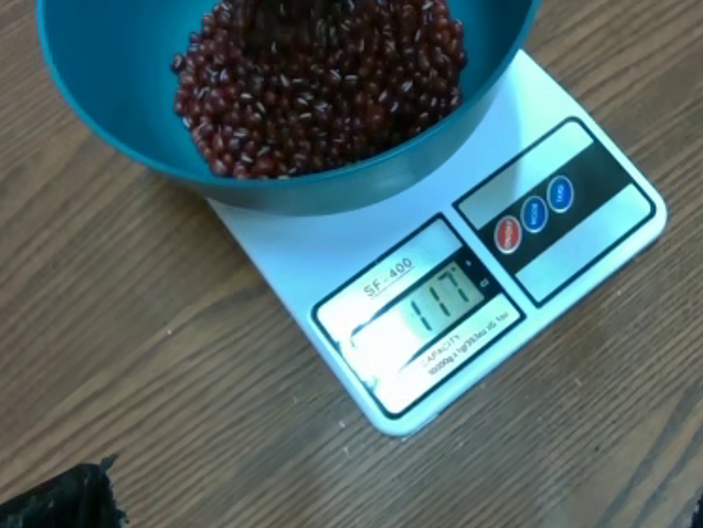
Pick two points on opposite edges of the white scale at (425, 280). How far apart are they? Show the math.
Real size ≈ 15.2 cm
Edge pixels: (302, 327), (587, 113)
Size in pixels = √((587 − 302)² + (327 − 113)²) = 356 px
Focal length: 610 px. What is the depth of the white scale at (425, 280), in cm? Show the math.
Depth = focal length × real size ÷ size in pixels = 610 × 15.2 ÷ 356 = 26.0 cm
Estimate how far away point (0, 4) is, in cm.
33.2
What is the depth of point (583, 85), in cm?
29.4
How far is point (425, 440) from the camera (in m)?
0.248
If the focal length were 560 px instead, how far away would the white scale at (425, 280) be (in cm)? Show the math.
Depth = focal length × real size ÷ size in pixels = 560 × 15.2 ÷ 356 = 23.9 cm
